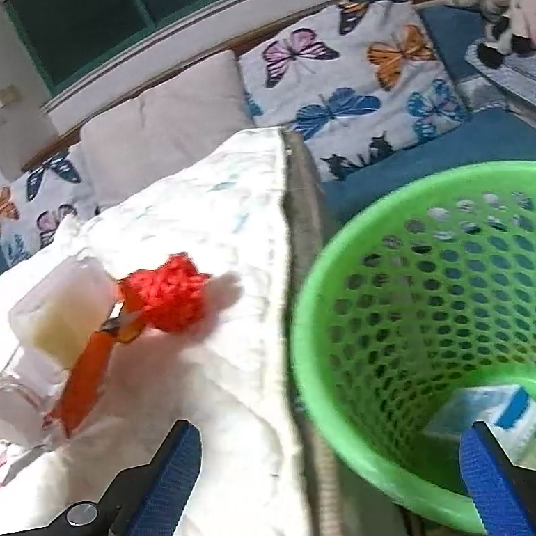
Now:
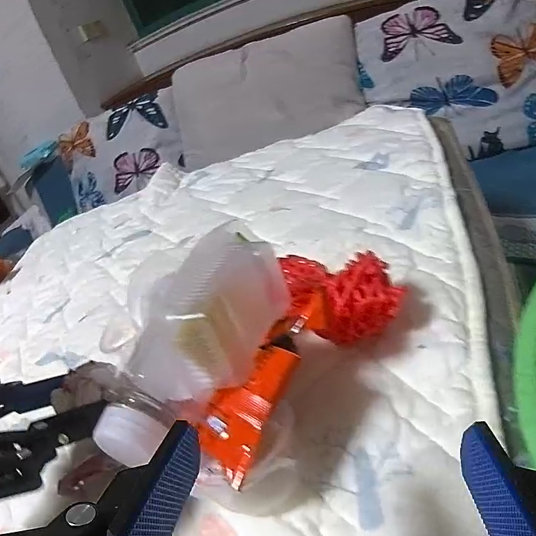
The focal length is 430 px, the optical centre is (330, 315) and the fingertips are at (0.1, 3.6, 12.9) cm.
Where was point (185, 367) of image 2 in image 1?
[45, 364]
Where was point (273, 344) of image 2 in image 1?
[108, 336]
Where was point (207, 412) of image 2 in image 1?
[63, 396]
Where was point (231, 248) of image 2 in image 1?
[72, 266]
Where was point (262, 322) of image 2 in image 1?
[95, 320]
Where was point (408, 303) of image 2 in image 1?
[223, 289]
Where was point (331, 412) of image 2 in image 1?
[158, 383]
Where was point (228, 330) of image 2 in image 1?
[64, 328]
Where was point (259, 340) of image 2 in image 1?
[92, 334]
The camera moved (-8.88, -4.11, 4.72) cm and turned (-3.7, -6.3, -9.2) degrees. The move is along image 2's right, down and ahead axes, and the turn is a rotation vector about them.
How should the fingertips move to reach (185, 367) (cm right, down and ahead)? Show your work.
In image 1: (45, 364)
Lens distortion: too large to triangulate
Estimated depth ≈ 19.1 cm
Right of the camera ≈ -6.7 cm
Down from the camera ≈ 2.4 cm
From the fingertips = (right, down, depth) − fingertips = (-6.7, 2.4, 19.1) − (0.1, 3.6, 12.9) = (-6.8, -1.2, 6.2) cm
Between the fingers? no
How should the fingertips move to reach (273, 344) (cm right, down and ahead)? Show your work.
In image 1: (108, 336)
Lens distortion: too large to triangulate
Estimated depth ≈ 20.6 cm
Right of the camera = (x − centre x) × depth ÷ focal length = (273 − 330) × 20.6 ÷ 430 = -2.7 cm
Down from the camera = (y − centre y) × depth ÷ focal length = (344 − 315) × 20.6 ÷ 430 = 1.4 cm
From the fingertips = (right, down, depth) − fingertips = (-2.7, 1.4, 20.6) − (0.1, 3.6, 12.9) = (-2.8, -2.2, 7.7) cm
Between the fingers? no
